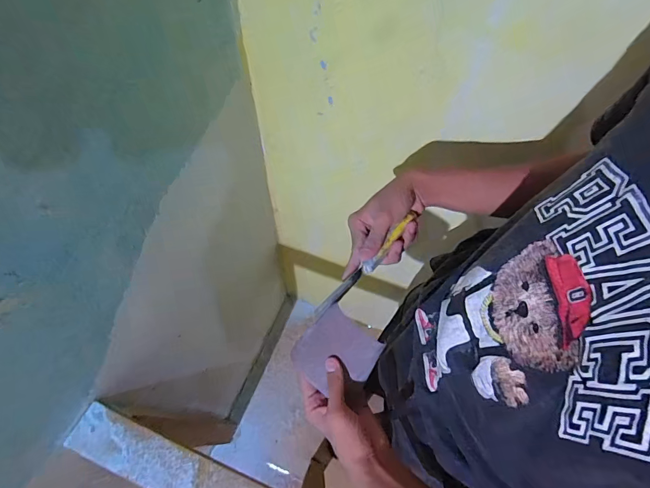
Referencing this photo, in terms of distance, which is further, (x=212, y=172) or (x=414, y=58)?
(x=212, y=172)

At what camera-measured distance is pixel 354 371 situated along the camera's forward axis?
1.455 ft

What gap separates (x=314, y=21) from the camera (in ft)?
1.62

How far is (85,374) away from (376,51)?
59.1 centimetres

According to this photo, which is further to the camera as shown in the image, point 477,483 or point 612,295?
point 477,483

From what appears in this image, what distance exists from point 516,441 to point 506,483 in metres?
0.07

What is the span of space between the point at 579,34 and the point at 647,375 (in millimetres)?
377

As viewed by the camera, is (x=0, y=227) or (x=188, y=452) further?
(x=188, y=452)

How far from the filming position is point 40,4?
349 millimetres

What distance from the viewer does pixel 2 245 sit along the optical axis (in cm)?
32.7

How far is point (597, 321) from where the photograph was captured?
21.3 cm

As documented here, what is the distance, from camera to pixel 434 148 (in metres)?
0.60

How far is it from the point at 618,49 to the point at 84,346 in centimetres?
72.0

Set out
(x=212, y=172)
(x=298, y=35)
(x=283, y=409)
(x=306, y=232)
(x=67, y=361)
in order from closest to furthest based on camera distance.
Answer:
(x=67, y=361) < (x=298, y=35) < (x=212, y=172) < (x=306, y=232) < (x=283, y=409)

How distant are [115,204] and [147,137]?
0.331 ft

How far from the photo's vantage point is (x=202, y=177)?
2.622ft

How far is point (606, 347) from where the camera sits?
0.20 meters

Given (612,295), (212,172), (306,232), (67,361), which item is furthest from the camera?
(306,232)

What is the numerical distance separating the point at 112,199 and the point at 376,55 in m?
0.39

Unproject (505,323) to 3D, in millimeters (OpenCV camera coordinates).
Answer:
(143, 63, 296)

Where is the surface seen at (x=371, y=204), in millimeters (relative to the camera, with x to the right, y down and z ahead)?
(61, -51, 480)

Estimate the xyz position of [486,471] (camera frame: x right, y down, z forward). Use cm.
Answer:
(14.9, 21.0, 34.5)

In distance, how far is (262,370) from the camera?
139.1 centimetres
